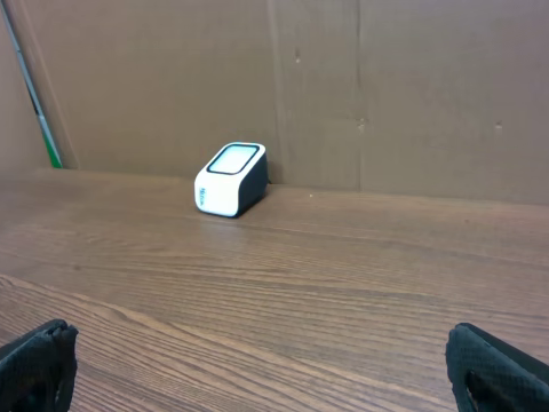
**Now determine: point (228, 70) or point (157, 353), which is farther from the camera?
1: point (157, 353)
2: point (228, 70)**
2: point (228, 70)

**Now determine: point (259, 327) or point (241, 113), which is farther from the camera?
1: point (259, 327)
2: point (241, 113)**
2: point (241, 113)

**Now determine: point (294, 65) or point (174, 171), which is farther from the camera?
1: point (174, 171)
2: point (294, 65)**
1: point (174, 171)

